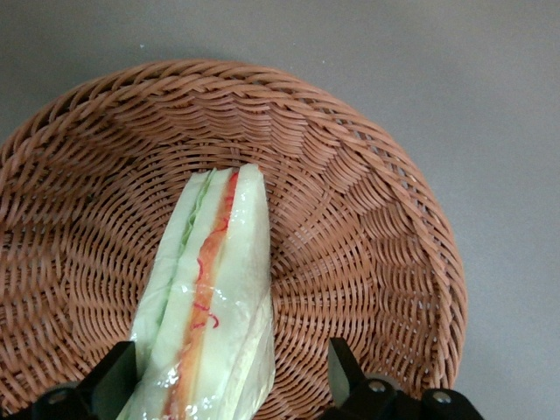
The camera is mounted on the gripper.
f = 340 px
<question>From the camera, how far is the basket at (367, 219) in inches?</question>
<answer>Approx. 8.3 inches.</answer>
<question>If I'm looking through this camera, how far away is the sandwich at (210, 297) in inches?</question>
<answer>Approx. 5.9 inches.</answer>
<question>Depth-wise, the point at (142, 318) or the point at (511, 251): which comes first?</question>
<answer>The point at (142, 318).</answer>
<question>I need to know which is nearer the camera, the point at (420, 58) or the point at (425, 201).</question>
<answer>The point at (425, 201).</answer>
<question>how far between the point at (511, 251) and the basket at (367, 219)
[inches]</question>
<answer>Approx. 4.5 inches.</answer>
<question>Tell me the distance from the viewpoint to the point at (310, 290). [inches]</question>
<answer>Approx. 8.9 inches.</answer>
